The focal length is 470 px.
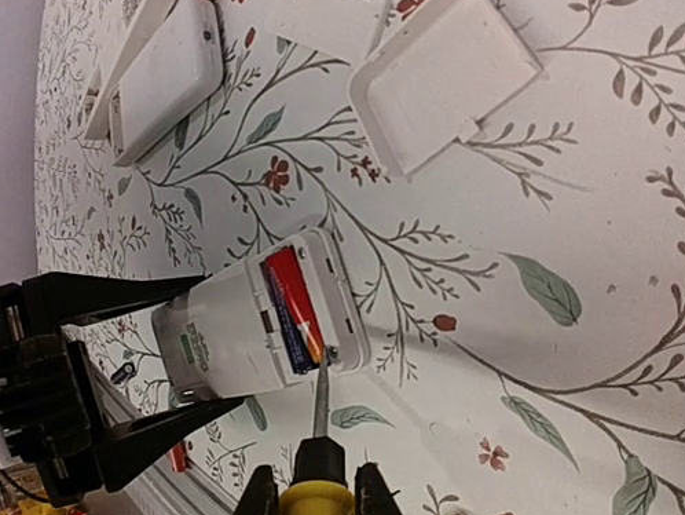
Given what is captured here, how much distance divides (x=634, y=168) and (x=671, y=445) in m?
0.071

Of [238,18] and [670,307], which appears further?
[238,18]

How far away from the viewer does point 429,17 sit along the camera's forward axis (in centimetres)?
12.5

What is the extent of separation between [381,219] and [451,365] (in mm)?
52

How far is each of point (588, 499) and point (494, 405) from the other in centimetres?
4.1

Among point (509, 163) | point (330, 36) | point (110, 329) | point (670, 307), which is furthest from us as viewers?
point (110, 329)

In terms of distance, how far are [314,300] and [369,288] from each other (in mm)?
20

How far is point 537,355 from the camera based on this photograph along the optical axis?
121 millimetres

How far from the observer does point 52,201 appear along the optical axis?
49.4cm

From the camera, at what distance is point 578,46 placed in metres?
0.102

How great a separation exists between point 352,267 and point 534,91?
8.5 centimetres

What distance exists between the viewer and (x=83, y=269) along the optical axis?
0.412m

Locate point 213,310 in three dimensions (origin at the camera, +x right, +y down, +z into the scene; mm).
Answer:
(-56, 24, 201)

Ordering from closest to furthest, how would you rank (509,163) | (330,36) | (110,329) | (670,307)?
(670,307) < (509,163) < (330,36) < (110,329)

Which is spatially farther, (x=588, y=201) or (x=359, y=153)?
(x=359, y=153)

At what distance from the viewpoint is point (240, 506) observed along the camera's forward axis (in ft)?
0.234

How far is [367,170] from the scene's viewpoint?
0.156 m

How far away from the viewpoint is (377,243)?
0.157 m

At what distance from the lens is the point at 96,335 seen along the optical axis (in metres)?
0.402

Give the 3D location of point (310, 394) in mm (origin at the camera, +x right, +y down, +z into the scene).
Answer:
(-13, 57, 189)

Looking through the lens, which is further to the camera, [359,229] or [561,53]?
[359,229]

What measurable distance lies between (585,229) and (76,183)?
0.445 m

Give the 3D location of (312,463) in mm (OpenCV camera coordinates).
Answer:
(-6, 43, 91)
